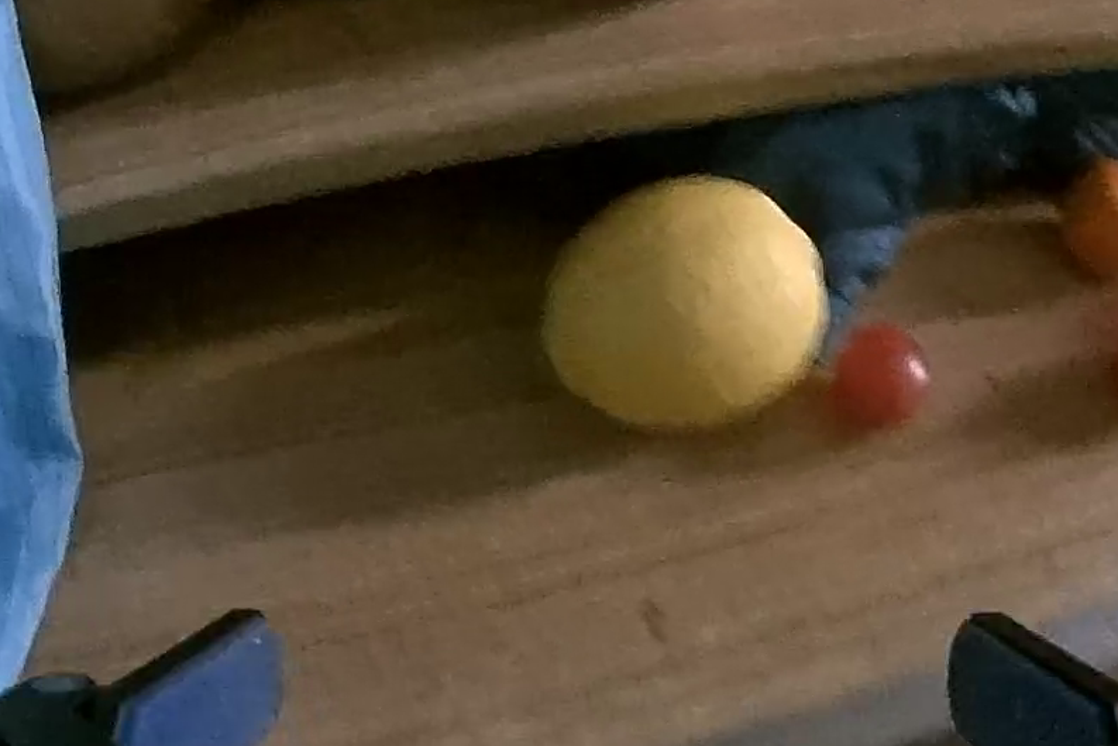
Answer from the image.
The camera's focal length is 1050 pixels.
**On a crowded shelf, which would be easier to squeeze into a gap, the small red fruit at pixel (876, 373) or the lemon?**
the small red fruit

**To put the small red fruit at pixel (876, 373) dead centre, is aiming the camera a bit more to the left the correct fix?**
no

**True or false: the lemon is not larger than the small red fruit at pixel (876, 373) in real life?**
false

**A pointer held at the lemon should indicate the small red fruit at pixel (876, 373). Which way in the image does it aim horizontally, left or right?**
right

